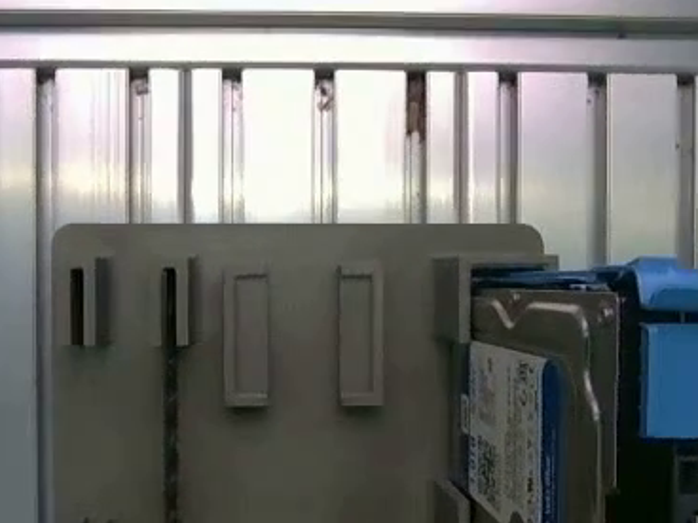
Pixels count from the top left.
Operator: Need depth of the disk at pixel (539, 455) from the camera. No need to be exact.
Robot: About 220 millimeters
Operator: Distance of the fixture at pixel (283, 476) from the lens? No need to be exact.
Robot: About 312 millimeters
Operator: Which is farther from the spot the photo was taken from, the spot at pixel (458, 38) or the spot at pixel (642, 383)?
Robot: The spot at pixel (458, 38)
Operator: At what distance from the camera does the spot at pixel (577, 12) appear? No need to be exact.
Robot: About 341 millimeters
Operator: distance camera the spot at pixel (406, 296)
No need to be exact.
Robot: About 320 millimeters
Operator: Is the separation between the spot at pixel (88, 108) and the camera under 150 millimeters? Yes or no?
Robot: No
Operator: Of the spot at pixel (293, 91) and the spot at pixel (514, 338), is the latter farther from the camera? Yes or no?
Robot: No
